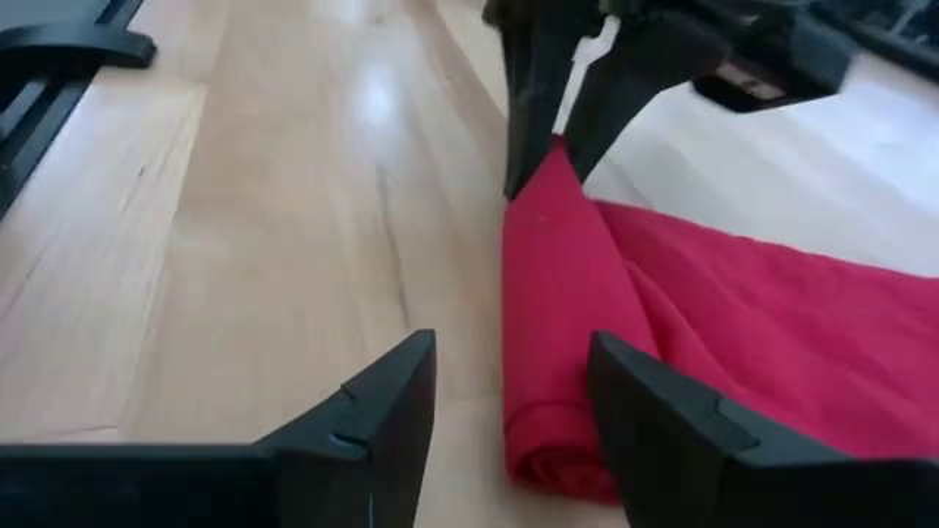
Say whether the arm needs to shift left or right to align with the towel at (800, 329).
Right

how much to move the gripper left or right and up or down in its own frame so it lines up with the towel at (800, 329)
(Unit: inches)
4.3 in right, 1.1 in down

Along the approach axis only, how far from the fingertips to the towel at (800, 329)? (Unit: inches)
2.3 in

